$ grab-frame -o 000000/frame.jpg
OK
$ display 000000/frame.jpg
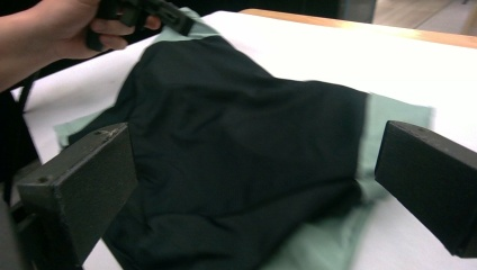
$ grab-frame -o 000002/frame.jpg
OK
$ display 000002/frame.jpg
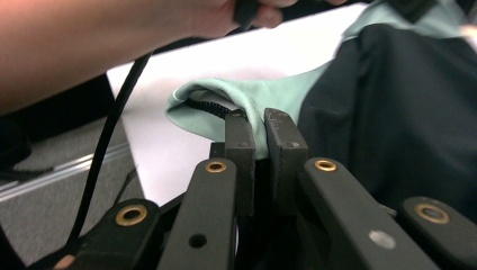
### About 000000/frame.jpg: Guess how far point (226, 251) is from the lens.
Depth: 16 centimetres.

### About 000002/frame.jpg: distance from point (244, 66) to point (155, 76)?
About 12 centimetres.

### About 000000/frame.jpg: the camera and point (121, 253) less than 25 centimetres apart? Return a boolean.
true

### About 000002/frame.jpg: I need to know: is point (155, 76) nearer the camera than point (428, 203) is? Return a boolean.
false

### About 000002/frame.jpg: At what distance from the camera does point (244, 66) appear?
It's 33 centimetres away.

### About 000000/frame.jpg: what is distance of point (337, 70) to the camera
It's 34 centimetres away.

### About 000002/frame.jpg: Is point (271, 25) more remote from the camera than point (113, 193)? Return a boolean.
false

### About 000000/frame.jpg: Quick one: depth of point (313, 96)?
It's about 25 centimetres away.

